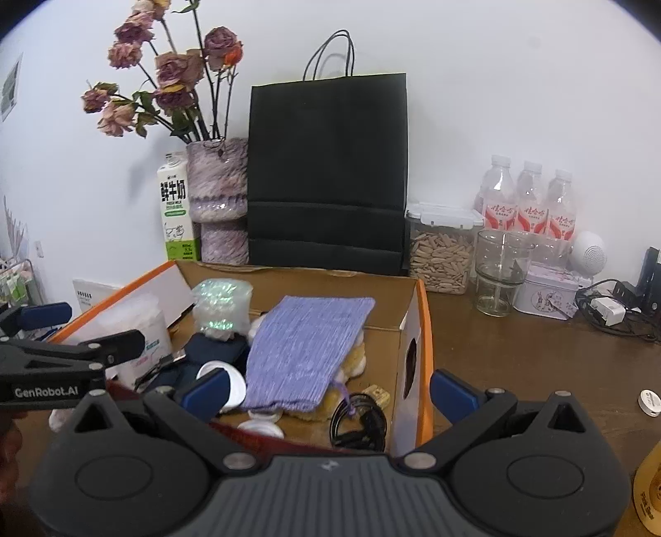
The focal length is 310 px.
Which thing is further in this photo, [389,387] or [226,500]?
[389,387]

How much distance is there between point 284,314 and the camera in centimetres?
28.5

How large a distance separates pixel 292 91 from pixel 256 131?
0.282ft

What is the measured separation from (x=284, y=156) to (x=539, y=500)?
484 mm

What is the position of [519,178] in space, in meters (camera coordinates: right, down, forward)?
(0.318, -0.202, 0.419)

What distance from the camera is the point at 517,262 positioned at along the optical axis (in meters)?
0.387

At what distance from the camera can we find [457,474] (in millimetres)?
49

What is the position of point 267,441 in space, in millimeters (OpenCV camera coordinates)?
(-33, 74, 143)

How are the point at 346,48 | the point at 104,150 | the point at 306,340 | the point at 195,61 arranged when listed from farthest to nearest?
the point at 104,150 → the point at 346,48 → the point at 195,61 → the point at 306,340

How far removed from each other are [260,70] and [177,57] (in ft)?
0.697

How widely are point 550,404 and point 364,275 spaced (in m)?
0.272

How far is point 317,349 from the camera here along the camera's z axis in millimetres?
226

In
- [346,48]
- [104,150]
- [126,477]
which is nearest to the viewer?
[126,477]

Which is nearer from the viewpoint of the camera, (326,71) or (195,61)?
(195,61)

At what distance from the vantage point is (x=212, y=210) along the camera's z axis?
48.8 centimetres

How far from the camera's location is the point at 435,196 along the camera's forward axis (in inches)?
19.67

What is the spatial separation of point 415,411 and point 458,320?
24.5 centimetres

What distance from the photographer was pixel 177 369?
24.2cm

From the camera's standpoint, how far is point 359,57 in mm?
421

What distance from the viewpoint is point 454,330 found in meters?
0.365

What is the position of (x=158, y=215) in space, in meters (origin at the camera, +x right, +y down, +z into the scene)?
(-0.445, -0.212, 0.681)

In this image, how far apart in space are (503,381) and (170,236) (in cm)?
62.8

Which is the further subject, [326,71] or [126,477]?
[326,71]
